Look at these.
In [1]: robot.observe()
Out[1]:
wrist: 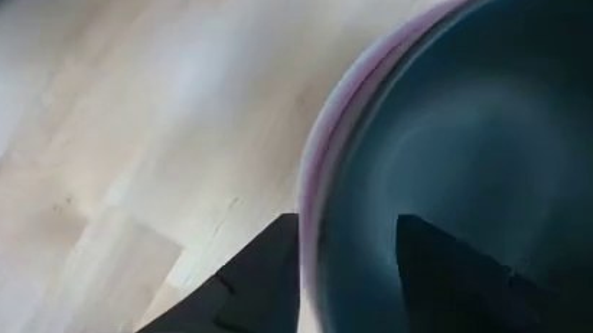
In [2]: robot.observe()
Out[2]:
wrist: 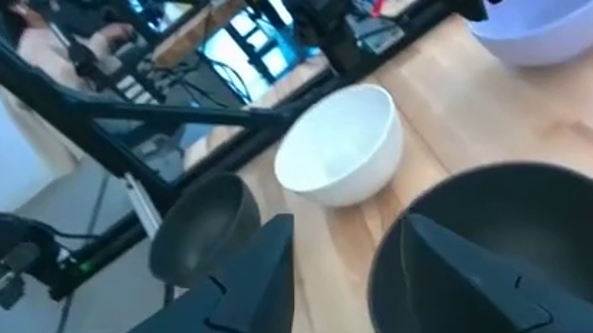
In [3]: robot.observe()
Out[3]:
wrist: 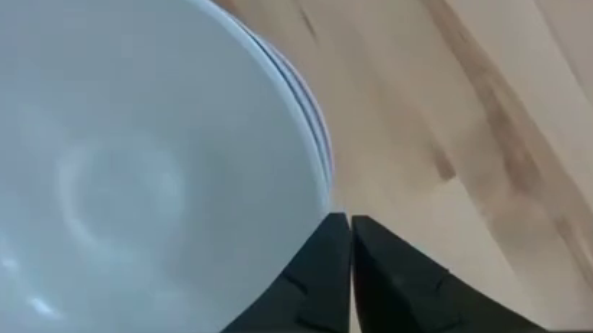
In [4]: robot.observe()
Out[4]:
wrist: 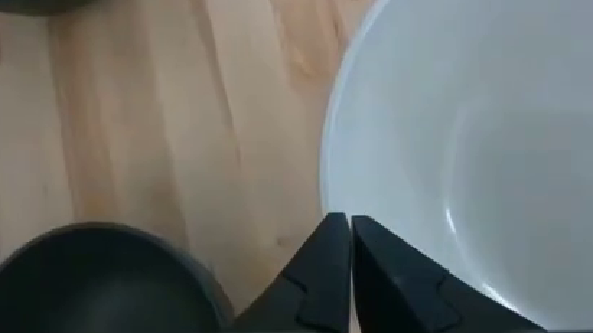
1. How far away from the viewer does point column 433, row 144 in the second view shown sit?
50.7 cm
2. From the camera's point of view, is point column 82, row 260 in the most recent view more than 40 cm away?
no
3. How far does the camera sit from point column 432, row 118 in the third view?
28.1 cm
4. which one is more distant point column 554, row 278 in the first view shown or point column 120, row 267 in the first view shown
point column 120, row 267 in the first view shown
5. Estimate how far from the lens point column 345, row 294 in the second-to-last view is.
6.8 cm
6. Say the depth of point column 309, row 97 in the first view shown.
22.0 cm
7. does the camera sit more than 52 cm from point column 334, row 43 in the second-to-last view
no
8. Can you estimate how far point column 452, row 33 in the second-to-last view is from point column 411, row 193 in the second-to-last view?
9.9 cm
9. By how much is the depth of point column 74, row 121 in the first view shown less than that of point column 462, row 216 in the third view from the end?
10.6 cm
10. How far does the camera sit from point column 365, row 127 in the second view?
54.7 cm
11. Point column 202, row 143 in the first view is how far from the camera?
21.8 cm
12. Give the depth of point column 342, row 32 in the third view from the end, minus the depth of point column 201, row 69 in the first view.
44.5 cm
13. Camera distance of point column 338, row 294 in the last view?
6.8 cm
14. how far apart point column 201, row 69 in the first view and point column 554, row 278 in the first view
16.7 cm
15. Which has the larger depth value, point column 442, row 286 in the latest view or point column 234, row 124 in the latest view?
point column 234, row 124 in the latest view
